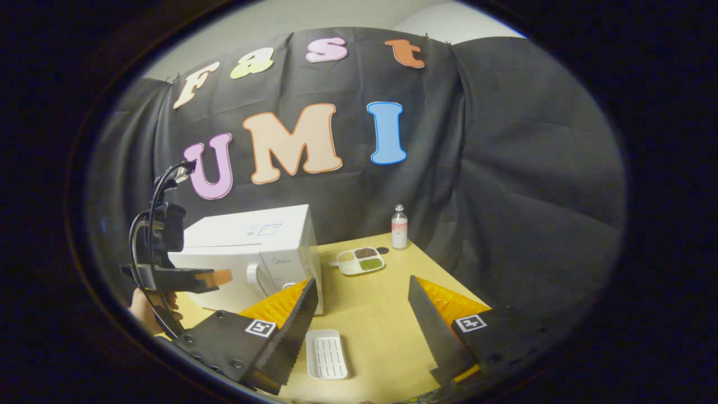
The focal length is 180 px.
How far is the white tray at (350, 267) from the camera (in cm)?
62.0
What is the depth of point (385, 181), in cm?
73.4
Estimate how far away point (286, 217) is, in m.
0.443
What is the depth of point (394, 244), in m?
0.654
